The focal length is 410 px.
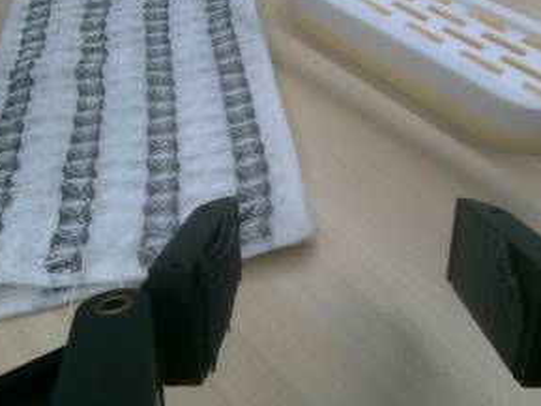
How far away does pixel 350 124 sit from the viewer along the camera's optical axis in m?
0.18

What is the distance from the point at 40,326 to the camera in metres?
0.15

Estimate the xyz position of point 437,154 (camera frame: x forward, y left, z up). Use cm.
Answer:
(16.3, -6.9, 2.0)

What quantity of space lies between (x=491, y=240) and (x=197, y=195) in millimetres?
109

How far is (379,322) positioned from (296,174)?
0.06 meters

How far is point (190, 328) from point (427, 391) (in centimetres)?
8.6

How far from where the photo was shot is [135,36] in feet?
0.71

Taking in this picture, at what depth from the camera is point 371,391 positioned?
0.396 feet

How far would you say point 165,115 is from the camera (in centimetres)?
18.4

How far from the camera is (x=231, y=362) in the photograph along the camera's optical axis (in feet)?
0.43

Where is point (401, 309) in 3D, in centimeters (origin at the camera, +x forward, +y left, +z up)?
(13.2, -4.4, -3.5)

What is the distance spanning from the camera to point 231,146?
0.17 metres

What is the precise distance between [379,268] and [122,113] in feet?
0.43

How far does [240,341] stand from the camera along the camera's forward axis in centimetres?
13.4

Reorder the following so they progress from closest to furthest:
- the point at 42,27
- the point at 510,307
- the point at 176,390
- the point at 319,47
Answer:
the point at 510,307
the point at 176,390
the point at 319,47
the point at 42,27

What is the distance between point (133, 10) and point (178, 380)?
0.22 metres

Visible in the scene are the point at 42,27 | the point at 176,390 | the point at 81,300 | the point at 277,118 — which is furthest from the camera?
the point at 42,27

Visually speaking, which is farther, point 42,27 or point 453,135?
point 42,27

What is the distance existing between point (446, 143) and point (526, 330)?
0.370 ft

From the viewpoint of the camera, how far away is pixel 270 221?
0.488 ft

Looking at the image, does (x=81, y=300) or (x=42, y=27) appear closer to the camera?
(x=81, y=300)

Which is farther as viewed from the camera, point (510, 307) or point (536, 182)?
point (536, 182)

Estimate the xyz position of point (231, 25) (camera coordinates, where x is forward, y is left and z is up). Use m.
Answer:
(0.210, 0.020, 0.091)
